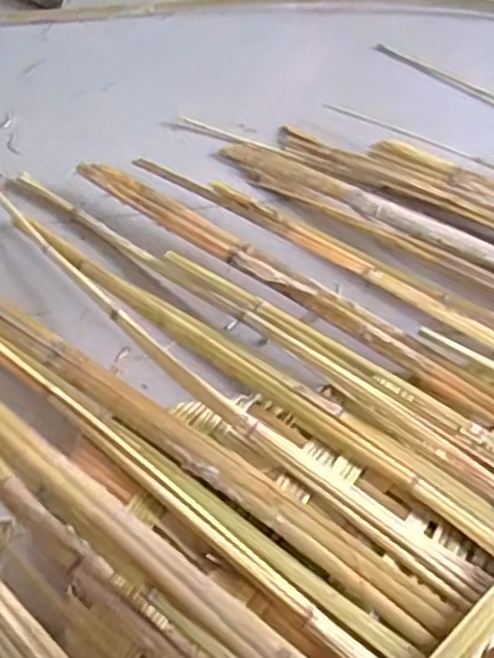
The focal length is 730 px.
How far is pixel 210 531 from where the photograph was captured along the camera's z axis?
491mm

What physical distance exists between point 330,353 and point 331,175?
22.6cm

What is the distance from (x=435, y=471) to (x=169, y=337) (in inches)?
8.96

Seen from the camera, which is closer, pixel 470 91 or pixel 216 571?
pixel 216 571

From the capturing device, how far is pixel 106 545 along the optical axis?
44.3 cm

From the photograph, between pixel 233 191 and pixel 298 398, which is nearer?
pixel 298 398

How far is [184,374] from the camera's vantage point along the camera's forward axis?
0.548 metres

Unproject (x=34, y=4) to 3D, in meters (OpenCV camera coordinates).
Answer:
(-0.291, -0.447, 0.947)

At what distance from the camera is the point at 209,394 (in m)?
0.544

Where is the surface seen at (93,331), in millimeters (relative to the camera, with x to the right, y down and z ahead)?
(-136, 2, 635)

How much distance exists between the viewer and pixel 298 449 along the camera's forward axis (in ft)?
1.736

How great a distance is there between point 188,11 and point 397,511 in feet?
2.253

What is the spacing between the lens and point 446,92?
2.714ft

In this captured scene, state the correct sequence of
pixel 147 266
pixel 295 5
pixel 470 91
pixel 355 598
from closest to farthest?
pixel 355 598, pixel 147 266, pixel 470 91, pixel 295 5

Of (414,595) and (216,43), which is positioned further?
(216,43)

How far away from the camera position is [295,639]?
0.466 metres

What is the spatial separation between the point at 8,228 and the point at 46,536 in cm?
35.7

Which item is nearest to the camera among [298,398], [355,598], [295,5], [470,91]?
[355,598]

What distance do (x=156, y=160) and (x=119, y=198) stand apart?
85mm

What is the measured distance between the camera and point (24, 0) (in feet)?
3.123

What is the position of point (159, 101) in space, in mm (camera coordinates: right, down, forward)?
(-103, -267, 830)

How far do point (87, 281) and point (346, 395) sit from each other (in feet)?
0.793

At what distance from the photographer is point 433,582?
485mm
